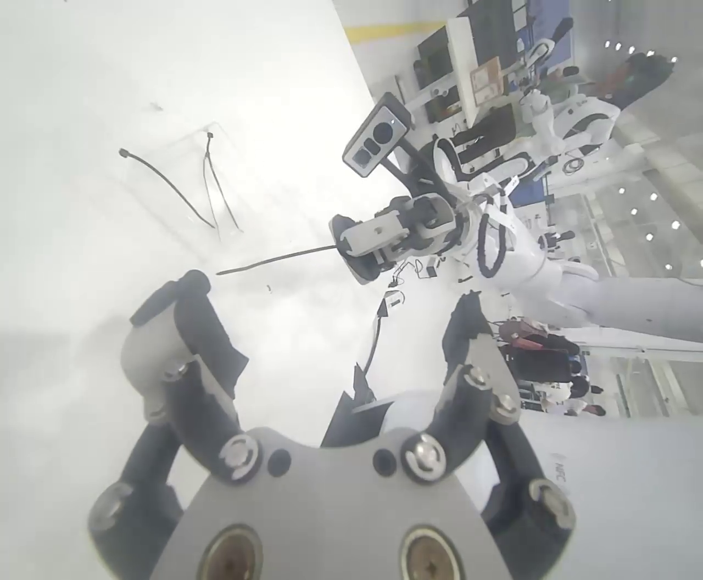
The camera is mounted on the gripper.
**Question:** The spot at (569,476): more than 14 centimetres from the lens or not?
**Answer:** Yep.

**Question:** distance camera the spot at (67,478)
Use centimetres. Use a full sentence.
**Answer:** The distance from the camera to the spot at (67,478) is 17.4 centimetres.

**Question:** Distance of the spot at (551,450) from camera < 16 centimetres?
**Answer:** Nope.

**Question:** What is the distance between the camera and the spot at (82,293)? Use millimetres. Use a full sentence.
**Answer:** The distance from the camera to the spot at (82,293) is 189 millimetres.

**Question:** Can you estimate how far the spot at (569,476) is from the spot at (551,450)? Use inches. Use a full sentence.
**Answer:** The direct distance between the spot at (551,450) and the spot at (569,476) works out to 1.1 inches.

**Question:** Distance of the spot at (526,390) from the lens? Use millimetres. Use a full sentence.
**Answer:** The distance from the camera to the spot at (526,390) is 3170 millimetres.

